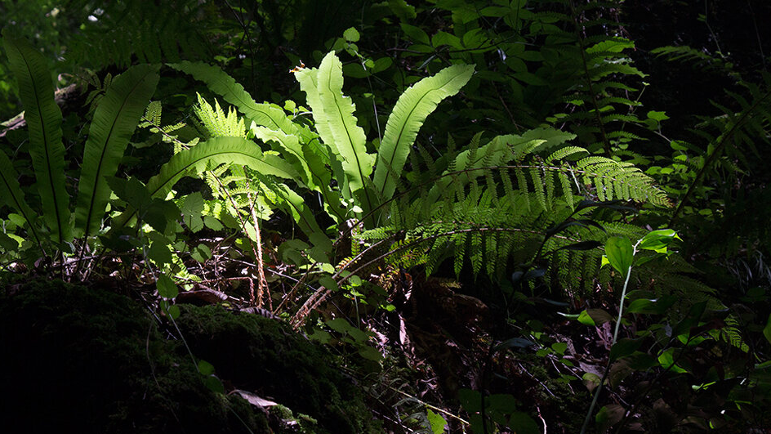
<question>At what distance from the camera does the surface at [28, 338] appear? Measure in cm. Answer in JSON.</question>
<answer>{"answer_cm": 91}</answer>
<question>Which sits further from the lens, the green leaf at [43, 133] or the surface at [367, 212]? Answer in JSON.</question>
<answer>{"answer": "surface at [367, 212]"}</answer>
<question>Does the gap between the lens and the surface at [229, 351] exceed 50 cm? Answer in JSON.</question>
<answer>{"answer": true}</answer>
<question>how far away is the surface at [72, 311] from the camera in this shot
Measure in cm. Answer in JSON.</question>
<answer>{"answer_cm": 93}</answer>
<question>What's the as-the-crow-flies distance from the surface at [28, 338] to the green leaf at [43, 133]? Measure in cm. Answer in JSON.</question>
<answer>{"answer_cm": 34}</answer>
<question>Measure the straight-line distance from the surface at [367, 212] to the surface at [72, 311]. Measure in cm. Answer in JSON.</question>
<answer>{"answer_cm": 58}</answer>
